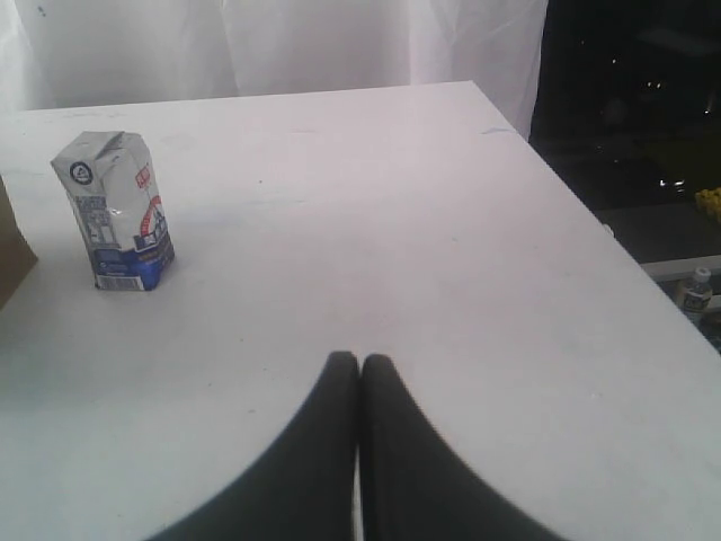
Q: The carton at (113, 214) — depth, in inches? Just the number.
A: 14
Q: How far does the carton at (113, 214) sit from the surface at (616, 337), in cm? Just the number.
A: 33
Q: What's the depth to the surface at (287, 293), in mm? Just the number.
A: 390
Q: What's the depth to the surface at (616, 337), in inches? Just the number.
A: 13
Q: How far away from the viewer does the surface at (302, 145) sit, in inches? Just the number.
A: 23
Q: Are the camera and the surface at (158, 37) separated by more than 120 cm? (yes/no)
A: No.
